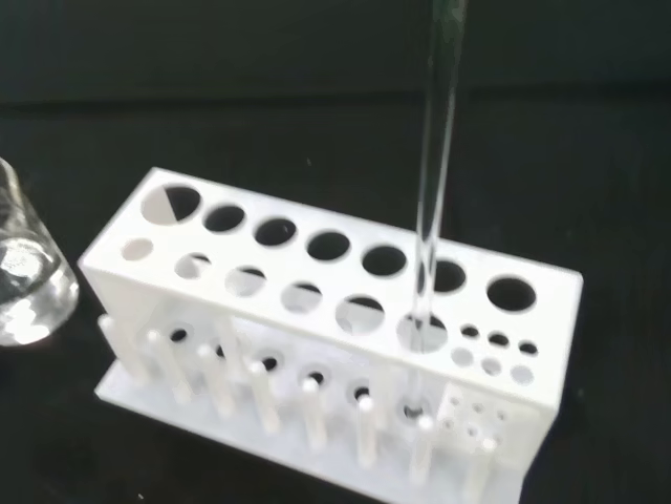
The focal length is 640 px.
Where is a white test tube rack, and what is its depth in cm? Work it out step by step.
Pixel: (229, 359)
Opposite edges: (95, 291), (558, 406)
Size in pixels = sqrt((558 - 95)**2 + (406 - 291)**2) = 477 px
Real size ~ 22.5 cm
Distance = focal length * real size / size in pixels = 640 * 22.5 / 477 = 30.2 cm
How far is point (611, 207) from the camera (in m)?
0.430
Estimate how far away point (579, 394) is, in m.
0.348
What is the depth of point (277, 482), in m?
0.326
